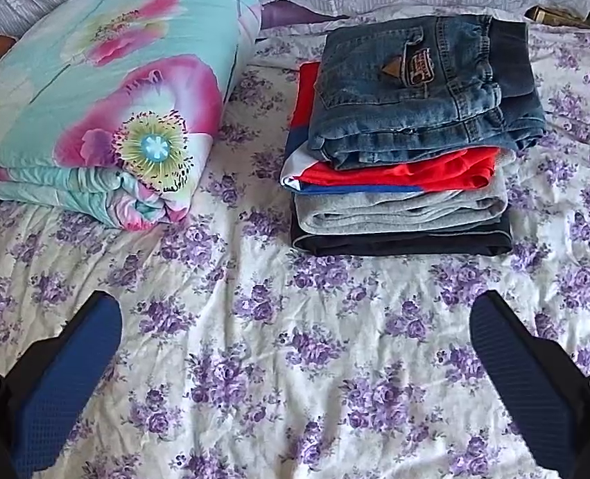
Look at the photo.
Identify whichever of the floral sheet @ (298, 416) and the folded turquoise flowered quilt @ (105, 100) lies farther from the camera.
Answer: folded turquoise flowered quilt
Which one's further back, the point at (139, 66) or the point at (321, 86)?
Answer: point at (139, 66)
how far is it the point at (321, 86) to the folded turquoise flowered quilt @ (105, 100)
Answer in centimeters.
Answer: 26.9
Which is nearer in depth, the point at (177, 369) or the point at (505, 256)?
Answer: point at (177, 369)
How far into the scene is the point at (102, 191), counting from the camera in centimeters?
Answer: 47.0
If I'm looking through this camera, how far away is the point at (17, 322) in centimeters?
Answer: 42.6
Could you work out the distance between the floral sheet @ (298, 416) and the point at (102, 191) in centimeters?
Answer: 33.4
